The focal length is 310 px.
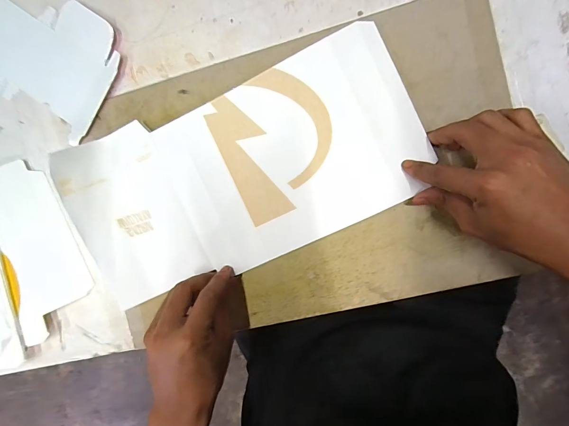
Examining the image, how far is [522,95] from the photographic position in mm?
299

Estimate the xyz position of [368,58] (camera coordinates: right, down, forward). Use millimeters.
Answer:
(82, -150, 302)

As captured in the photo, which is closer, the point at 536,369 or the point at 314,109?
the point at 314,109

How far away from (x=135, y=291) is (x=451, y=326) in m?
0.40

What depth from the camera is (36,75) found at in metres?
0.36

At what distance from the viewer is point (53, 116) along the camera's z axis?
36.1 cm

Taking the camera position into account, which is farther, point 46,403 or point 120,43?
point 46,403

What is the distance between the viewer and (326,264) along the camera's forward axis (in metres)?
0.33

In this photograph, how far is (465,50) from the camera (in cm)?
30.1

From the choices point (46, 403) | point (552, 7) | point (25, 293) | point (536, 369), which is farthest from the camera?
point (46, 403)

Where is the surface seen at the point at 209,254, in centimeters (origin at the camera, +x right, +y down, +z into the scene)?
(-8.1, 4.5, 33.6)

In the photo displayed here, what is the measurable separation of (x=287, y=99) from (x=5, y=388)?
5.612 feet

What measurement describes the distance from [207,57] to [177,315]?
267mm

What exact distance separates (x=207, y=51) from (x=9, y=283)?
1.157ft

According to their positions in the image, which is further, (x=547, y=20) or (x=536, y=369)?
(x=536, y=369)

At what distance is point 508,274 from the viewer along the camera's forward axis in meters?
0.31

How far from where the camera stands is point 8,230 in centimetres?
36.7

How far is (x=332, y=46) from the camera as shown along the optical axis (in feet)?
1.00

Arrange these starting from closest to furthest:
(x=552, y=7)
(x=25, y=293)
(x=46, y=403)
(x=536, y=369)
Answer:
(x=552, y=7) → (x=25, y=293) → (x=536, y=369) → (x=46, y=403)

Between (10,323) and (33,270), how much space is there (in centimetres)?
6.5

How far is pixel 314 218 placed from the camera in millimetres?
320

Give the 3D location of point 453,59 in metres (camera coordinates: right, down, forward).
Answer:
(0.165, -0.150, 0.303)

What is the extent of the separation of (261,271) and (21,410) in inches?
63.54
